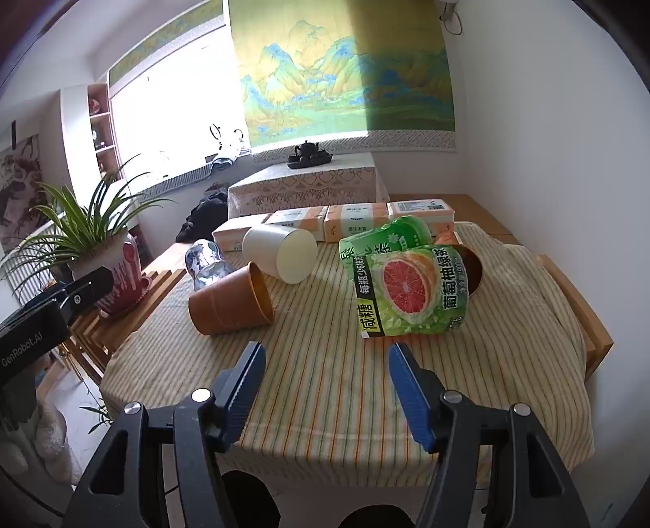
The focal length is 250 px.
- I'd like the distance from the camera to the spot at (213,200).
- 4.5 ft.
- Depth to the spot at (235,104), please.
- 4.7 ft.
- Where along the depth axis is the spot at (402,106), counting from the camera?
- 4.3 ft.
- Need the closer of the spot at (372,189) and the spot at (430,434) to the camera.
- The spot at (430,434).
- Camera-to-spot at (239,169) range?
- 5.6 ft.
